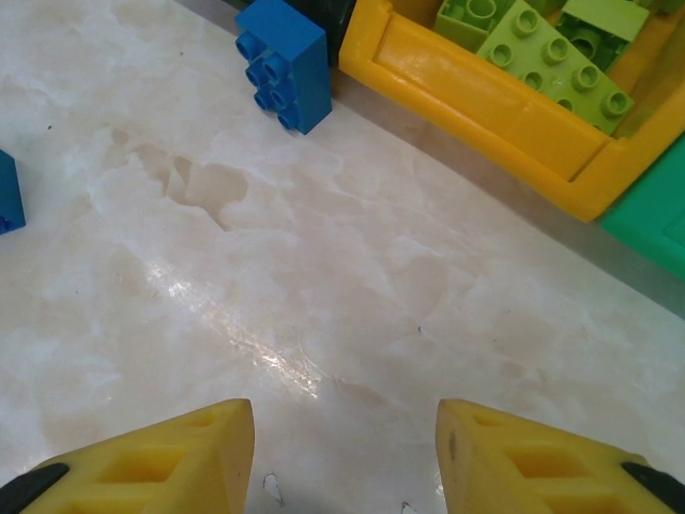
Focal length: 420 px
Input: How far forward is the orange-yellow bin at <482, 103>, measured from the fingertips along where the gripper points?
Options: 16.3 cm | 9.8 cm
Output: 9.8 cm
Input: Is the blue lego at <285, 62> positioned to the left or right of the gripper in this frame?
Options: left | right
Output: left
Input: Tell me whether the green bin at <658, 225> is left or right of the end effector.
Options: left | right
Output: right
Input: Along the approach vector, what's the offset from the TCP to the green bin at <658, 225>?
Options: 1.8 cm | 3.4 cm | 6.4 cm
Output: 6.4 cm
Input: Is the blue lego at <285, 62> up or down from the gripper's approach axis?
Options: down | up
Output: up
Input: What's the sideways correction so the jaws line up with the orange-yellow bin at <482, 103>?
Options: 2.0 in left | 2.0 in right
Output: 2.0 in right
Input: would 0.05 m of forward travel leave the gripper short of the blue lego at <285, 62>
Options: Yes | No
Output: Yes
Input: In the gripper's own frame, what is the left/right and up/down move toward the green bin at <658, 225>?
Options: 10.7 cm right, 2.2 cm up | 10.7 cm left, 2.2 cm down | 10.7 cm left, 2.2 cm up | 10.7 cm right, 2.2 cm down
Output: 10.7 cm right, 2.2 cm up
